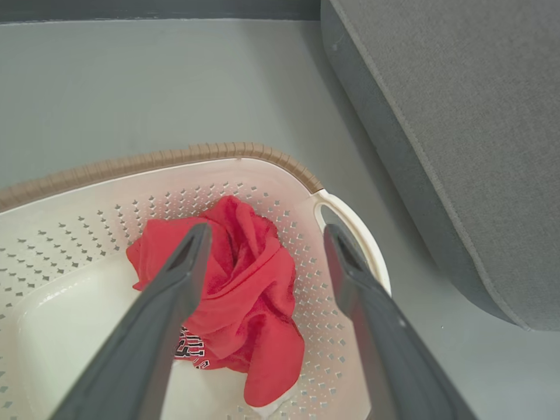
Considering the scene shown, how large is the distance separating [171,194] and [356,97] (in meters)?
0.309

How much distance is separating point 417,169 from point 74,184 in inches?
14.08

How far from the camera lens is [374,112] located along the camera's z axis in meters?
0.392

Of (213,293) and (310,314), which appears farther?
(310,314)

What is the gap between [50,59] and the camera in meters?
0.320

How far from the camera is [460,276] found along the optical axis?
1.194 ft

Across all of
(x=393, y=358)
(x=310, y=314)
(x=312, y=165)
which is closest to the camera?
(x=393, y=358)

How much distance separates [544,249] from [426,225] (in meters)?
0.125

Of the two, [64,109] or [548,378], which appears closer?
[64,109]

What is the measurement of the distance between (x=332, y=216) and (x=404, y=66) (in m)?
0.218

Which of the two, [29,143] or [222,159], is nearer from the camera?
[222,159]

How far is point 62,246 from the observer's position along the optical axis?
20.6 cm

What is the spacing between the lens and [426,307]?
45.8cm

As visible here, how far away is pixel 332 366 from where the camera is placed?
0.244m

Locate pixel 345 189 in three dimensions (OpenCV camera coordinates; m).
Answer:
(0.103, -0.032, 0.446)

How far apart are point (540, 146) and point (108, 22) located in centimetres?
51.5

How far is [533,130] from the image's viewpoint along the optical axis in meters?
0.257

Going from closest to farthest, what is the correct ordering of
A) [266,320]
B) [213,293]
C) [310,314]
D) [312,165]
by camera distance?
1. [213,293]
2. [266,320]
3. [310,314]
4. [312,165]

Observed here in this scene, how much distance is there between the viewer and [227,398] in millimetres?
273

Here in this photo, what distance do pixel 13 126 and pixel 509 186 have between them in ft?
1.706

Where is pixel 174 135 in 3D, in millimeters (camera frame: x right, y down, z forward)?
(-134, -95, 358)

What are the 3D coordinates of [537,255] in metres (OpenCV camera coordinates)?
(0.257, 0.045, 0.281)

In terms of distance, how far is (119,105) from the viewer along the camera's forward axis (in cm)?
33.9
